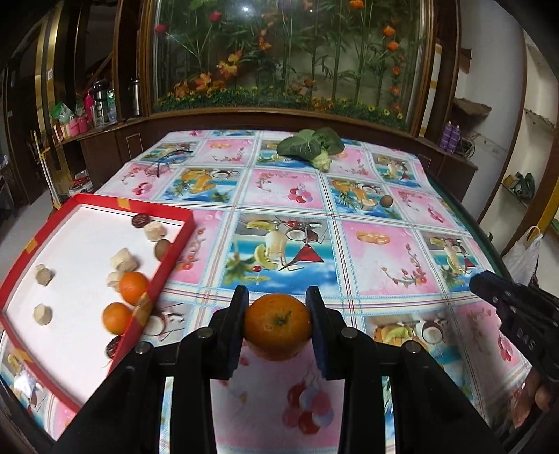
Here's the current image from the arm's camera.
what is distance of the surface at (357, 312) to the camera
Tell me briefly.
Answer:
The camera is 7.7 inches from the surface at (357, 312).
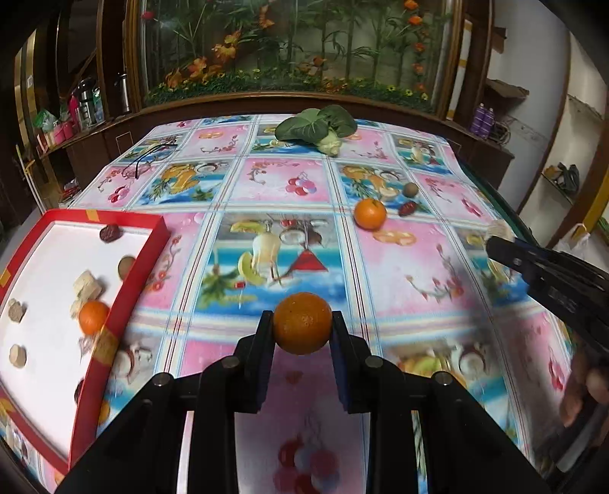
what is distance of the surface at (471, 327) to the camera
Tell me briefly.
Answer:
The camera is 6.7 inches from the surface at (471, 327).
